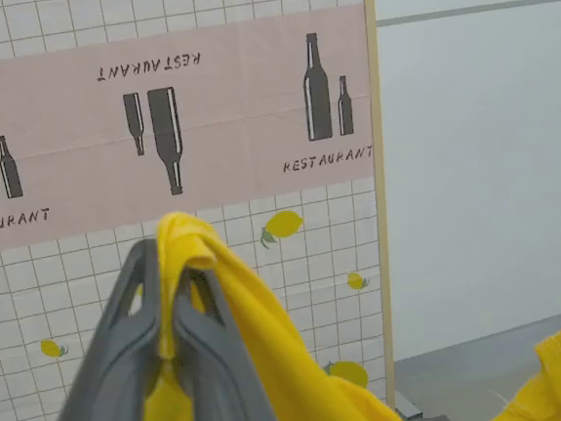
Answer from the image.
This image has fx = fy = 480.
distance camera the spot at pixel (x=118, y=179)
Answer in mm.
Maybe 774 mm.
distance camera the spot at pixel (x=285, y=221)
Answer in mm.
Maybe 911 mm.
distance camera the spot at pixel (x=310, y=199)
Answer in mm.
Maybe 921 mm.
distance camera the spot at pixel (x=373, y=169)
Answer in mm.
Maybe 956 mm.
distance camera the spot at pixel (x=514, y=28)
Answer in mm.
Maybe 1239 mm.
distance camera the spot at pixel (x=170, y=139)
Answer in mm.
Maybe 797 mm.
